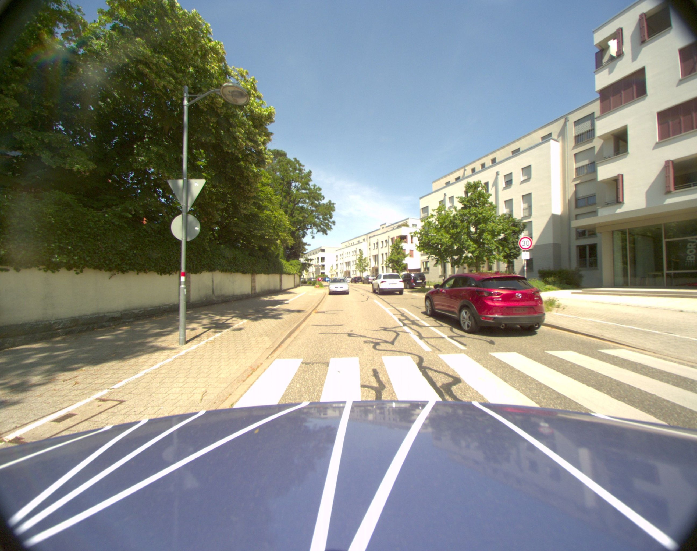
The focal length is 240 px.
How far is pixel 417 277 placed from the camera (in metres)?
25.4

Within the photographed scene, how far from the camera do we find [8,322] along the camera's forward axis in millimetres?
5109

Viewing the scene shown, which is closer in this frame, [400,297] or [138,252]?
[138,252]

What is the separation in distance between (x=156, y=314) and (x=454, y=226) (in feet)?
49.6

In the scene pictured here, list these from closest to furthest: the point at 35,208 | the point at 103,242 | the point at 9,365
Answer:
the point at 9,365 < the point at 35,208 < the point at 103,242

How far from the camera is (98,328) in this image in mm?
6652

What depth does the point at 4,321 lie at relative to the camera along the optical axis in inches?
199

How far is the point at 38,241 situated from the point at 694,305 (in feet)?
67.2

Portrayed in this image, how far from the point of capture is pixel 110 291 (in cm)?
703

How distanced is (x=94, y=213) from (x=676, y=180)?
2860 cm

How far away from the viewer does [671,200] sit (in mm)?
12822

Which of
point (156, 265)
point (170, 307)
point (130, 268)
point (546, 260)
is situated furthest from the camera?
point (546, 260)

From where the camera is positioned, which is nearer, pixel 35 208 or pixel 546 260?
pixel 35 208

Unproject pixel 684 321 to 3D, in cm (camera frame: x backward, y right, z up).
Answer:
(-714, 976, -127)

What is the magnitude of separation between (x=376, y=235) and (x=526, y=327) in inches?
2152

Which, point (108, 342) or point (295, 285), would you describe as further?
point (295, 285)

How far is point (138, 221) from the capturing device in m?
8.37

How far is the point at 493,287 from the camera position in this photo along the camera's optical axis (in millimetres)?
5256

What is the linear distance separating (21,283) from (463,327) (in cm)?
1010

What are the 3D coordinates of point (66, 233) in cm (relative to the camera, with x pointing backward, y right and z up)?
(-576, -668, 105)

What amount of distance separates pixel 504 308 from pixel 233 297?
12.4m

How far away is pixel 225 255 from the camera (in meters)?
12.0

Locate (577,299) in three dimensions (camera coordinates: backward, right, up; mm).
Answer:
(-12655, 11764, -1079)
